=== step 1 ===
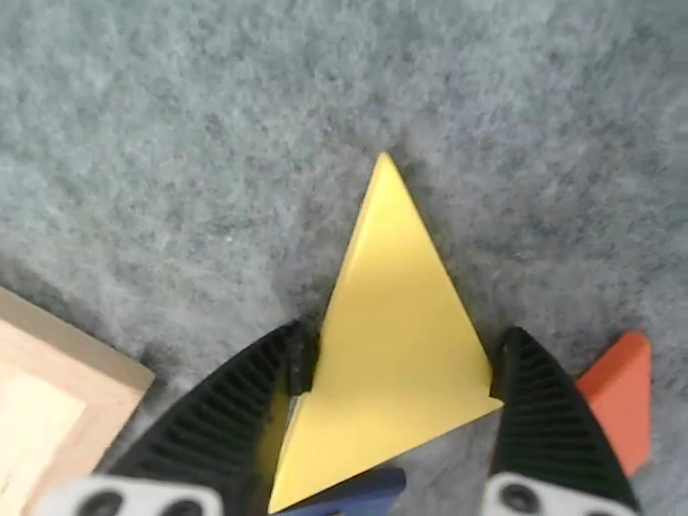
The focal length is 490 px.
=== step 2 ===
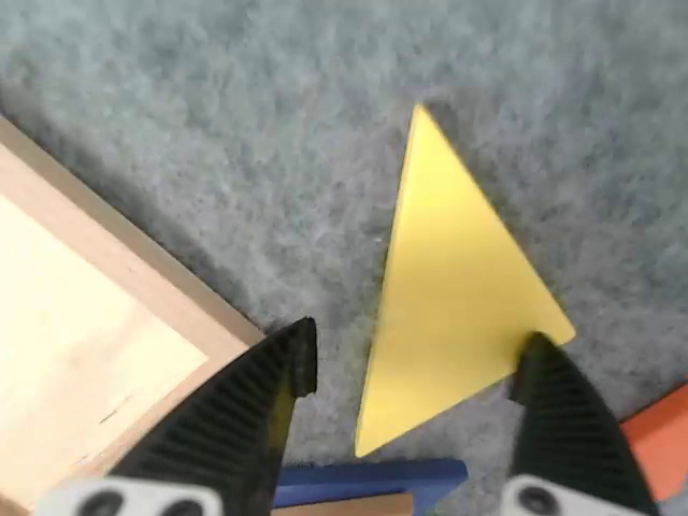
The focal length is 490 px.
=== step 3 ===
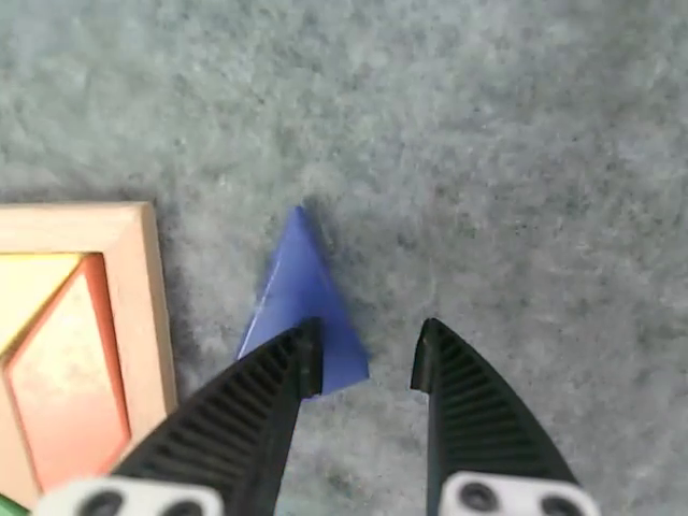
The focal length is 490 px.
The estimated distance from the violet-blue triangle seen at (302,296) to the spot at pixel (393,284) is 1.0 inches.
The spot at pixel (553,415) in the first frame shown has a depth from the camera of 3.6 inches.
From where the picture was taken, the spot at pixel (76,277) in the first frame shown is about 4.5 inches away.
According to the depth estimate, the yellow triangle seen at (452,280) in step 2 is 4.6 inches from the camera.
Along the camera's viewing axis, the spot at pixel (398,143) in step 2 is 4.3 inches out.
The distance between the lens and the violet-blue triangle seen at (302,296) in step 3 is 4.6 inches.
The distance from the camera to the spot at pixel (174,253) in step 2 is 4.8 inches.
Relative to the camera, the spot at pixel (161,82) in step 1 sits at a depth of 3.9 inches.
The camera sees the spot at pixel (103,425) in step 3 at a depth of 4.9 inches.
